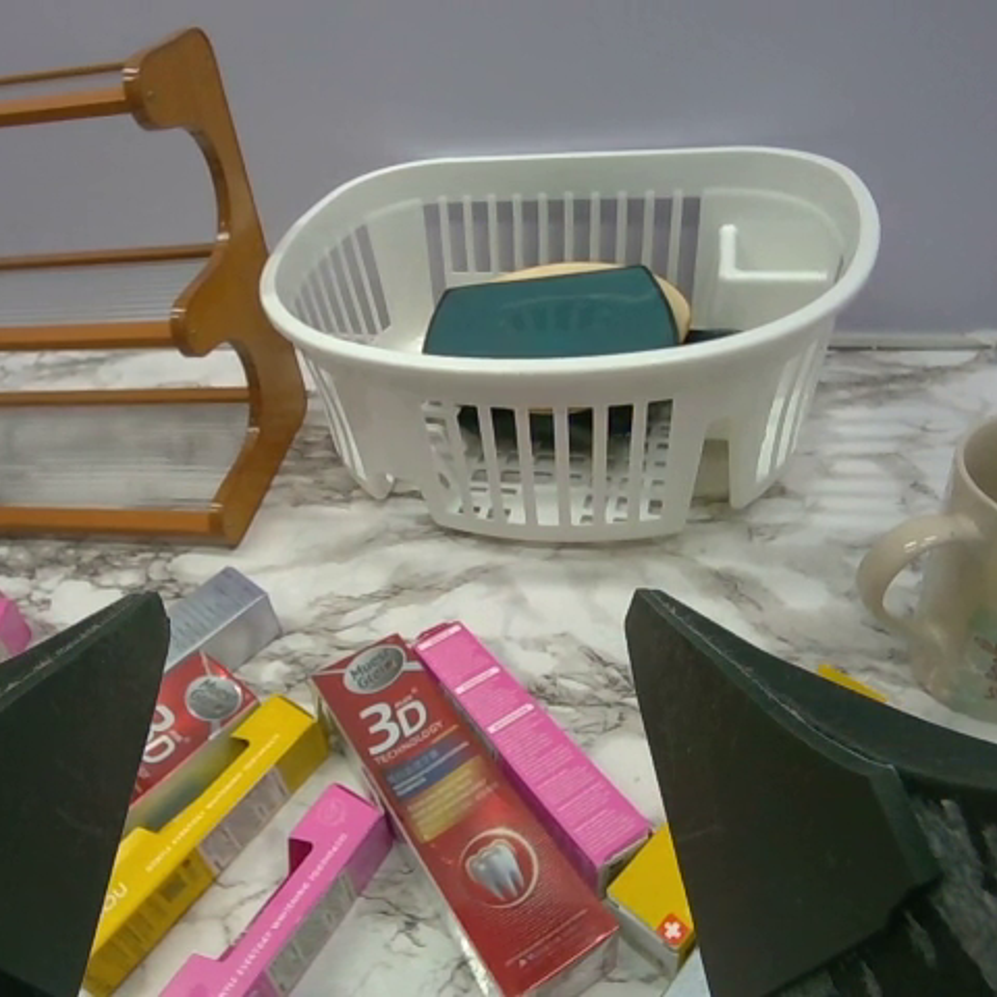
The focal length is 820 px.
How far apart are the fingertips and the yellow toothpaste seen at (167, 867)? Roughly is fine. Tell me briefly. Around 300 mm, I'd say.
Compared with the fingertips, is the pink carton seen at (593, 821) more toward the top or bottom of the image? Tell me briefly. The pink carton seen at (593, 821) is nearer the bottom of the image than the fingertips.
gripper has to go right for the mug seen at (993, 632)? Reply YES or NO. YES
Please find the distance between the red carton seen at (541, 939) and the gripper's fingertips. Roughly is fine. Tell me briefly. About 241 mm.
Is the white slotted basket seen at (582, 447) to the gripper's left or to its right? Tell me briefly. Right.
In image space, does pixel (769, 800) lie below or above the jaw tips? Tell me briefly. Pixel (769, 800) appears below the jaw tips in the picture.
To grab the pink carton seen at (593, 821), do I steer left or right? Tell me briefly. Right, that's it.
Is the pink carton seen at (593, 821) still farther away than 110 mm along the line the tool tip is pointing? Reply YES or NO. NO
